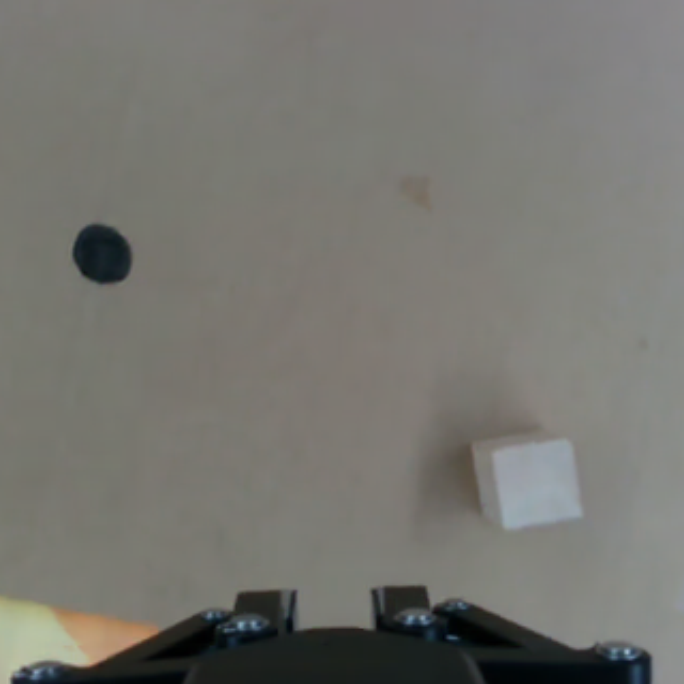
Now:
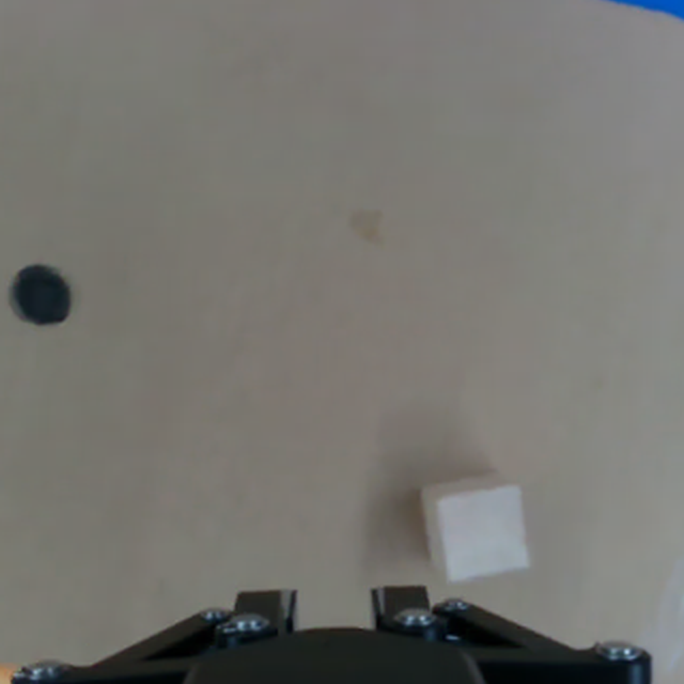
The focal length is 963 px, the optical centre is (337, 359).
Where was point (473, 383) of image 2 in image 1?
[525, 342]
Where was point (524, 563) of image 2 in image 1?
[577, 512]
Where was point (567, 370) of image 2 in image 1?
[615, 331]
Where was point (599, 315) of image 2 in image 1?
[646, 277]
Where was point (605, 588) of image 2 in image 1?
[652, 542]
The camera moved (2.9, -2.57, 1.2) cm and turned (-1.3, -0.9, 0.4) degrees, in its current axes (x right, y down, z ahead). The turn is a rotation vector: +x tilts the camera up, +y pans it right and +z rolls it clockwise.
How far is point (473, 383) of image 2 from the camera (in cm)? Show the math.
In image 1: (525, 342)
Lens distortion: small
Without the rotation = (525, 342) rotated by (1.3, 0.9, -0.4) degrees = (541, 319)
Shift in x = 541 - 473 = 68 px
Pixels from centre = 541 - 337 = 204 px
Depth = (focal length × move right - pixels from centre × move ahead) / shift = (963 × 2.9 - 204 × 1.2) / 68 = (2792.7 - 244.8) / 68 = 2547.9 / 68 = 37.5 cm
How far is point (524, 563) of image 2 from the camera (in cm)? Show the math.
In image 1: (577, 512)
Lens distortion: small
Without the rotation = (577, 512) rotated by (1.3, 0.9, -0.4) degrees = (593, 489)
Shift in y = 489 - 563 = -74 px
Pixels from centre = 489 - 359 = 130 px
Depth = (focal length × move down - pixels from centre × move ahead) / shift = (963 × (-2.57) - 130 × 1.2) / (-74) = (-2474.91 - 156) / (-74) = -2630.91 / (-74) = 35.6 cm
